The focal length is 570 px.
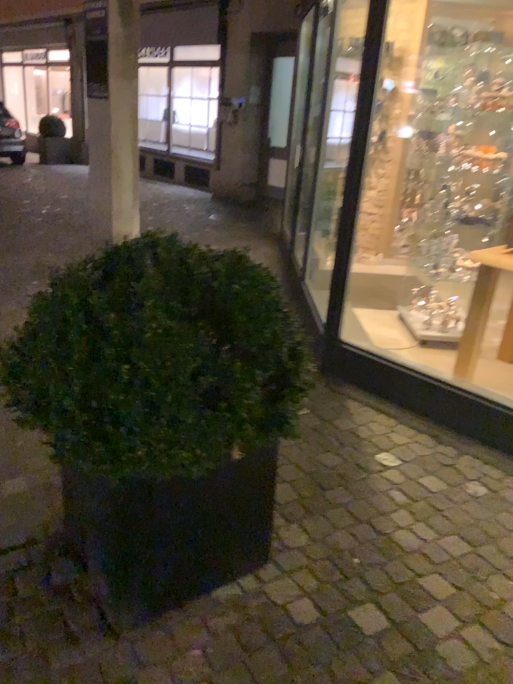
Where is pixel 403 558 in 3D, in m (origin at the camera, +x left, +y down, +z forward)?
(-0.49, 0.74, 1.88)

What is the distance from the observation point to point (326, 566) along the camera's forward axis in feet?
5.98

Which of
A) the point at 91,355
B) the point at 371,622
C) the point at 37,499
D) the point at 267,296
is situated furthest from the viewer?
the point at 37,499

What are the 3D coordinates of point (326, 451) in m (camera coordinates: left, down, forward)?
(-0.31, 0.51, 2.46)

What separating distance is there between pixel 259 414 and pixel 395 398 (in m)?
1.62

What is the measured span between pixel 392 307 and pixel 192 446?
11.2ft

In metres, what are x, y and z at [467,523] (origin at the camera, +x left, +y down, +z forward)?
(-0.77, 0.69, 2.06)

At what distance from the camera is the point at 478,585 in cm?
179

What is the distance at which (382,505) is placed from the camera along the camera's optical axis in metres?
2.14

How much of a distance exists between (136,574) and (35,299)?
2.59 feet

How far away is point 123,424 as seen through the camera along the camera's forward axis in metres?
1.28

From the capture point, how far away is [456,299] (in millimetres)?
3992

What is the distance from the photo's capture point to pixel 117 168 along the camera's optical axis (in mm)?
4430

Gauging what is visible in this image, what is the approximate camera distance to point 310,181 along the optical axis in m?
4.05

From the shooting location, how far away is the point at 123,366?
4.09ft

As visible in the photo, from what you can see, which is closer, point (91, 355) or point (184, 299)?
point (91, 355)

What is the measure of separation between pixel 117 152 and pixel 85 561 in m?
3.42

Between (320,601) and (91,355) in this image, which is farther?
(320,601)

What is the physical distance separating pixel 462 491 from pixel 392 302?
8.15 feet

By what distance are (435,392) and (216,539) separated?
1.48m

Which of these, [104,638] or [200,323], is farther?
[104,638]

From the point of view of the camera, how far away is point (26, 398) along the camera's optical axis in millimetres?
1393

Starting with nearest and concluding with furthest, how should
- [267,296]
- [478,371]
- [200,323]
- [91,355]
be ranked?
1. [91,355]
2. [200,323]
3. [267,296]
4. [478,371]
